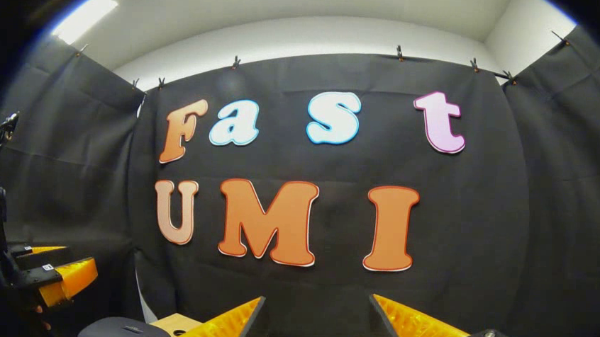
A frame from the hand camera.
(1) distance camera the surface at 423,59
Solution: 83.7 cm
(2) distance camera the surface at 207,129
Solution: 88.0 cm
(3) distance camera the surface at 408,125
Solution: 72.0 cm
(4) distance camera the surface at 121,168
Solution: 86.3 cm
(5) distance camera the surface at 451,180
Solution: 62.9 cm
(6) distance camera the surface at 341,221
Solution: 66.9 cm
